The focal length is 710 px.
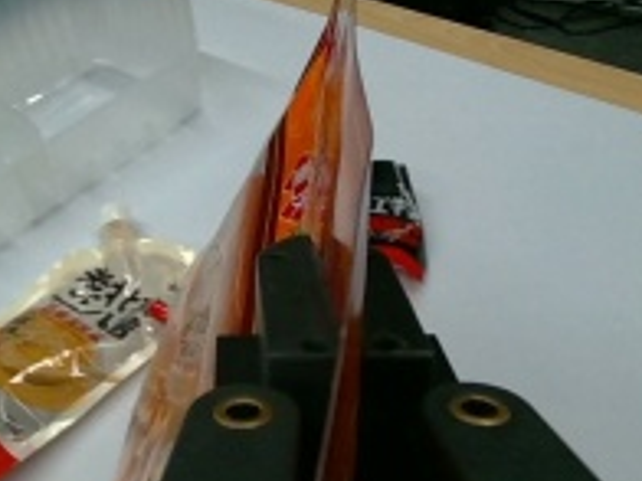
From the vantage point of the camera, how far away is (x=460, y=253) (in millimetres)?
391

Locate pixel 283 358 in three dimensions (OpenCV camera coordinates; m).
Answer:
(-0.004, 0.013, 0.076)

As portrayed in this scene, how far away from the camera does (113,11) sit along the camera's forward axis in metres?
0.526

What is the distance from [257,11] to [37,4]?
18.9cm

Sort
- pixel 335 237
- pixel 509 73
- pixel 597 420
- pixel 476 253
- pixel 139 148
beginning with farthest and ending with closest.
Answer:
pixel 509 73
pixel 139 148
pixel 476 253
pixel 597 420
pixel 335 237

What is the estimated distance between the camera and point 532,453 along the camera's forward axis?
0.211 feet

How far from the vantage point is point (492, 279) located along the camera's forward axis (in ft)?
1.231

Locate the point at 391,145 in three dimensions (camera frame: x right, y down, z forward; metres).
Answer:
(0.044, -0.061, 0.463)

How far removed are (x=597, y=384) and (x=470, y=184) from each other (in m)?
0.146

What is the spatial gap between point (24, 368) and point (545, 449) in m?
0.307

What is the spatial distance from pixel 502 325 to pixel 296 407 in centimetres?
29.8

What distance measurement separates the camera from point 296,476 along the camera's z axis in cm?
6.2

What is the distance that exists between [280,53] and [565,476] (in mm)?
527

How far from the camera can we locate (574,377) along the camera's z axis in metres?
0.330

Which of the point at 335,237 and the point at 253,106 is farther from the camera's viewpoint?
the point at 253,106

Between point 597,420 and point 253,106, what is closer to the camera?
point 597,420

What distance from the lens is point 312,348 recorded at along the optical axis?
0.078 metres

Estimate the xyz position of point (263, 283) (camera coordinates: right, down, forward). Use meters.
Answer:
(-0.008, 0.005, 0.092)

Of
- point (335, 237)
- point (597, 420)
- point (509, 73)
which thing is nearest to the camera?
point (335, 237)

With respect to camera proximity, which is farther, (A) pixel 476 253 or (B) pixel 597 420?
(A) pixel 476 253

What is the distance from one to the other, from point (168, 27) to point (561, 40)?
62.93 inches

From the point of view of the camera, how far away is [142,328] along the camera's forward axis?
0.351m

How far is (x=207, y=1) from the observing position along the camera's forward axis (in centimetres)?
63.6
